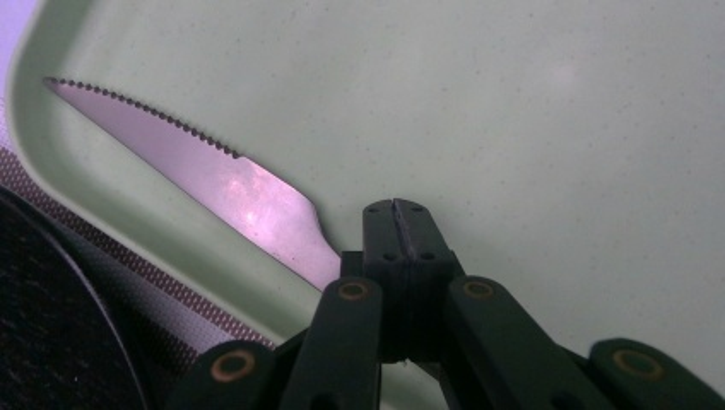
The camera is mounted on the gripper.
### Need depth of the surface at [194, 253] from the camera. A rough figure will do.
approximately 12 centimeters

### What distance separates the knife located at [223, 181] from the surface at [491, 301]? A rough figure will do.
approximately 9 centimeters

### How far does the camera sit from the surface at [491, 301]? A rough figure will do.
approximately 6 centimeters

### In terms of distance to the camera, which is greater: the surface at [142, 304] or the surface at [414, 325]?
the surface at [142, 304]

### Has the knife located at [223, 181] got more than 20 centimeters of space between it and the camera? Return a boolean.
false

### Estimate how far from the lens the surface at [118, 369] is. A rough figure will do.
approximately 11 centimeters

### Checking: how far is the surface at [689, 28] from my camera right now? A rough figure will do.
approximately 10 centimeters

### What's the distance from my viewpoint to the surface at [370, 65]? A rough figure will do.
approximately 12 centimeters

